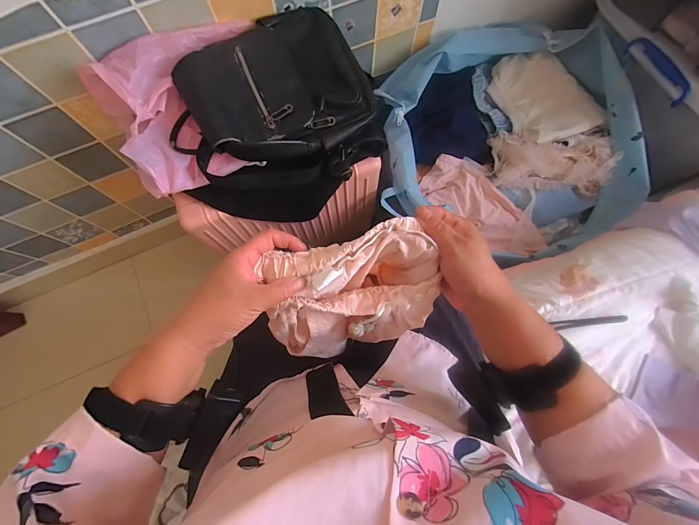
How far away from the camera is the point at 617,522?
0.160 m

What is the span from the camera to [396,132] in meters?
0.748

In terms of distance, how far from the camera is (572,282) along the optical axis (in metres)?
0.530

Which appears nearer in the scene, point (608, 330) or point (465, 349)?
point (465, 349)

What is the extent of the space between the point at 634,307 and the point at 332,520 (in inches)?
22.36

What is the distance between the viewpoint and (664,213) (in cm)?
58.0

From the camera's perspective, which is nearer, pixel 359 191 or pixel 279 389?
pixel 279 389

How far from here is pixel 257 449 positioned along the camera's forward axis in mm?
257

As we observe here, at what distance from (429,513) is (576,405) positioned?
0.167 meters

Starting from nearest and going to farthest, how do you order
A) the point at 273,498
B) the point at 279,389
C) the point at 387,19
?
the point at 273,498 < the point at 279,389 < the point at 387,19

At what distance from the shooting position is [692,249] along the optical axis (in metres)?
0.517

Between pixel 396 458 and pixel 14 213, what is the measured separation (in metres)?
1.024

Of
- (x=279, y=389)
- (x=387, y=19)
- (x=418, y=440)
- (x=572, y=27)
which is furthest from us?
(x=572, y=27)

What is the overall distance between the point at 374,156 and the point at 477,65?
48.6cm

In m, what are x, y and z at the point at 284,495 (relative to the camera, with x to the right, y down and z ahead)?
(-0.032, 0.116, 0.161)

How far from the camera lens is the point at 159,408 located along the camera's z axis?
25.5 centimetres

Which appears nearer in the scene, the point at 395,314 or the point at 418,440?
the point at 418,440

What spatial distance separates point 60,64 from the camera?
1.708 ft

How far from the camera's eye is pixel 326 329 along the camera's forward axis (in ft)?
1.161

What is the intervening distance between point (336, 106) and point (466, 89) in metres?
0.468

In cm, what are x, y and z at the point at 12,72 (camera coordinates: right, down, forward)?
(-52.3, -29.5, 50.5)

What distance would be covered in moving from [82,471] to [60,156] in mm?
719

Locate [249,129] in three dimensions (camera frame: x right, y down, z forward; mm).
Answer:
(-164, -219, 535)
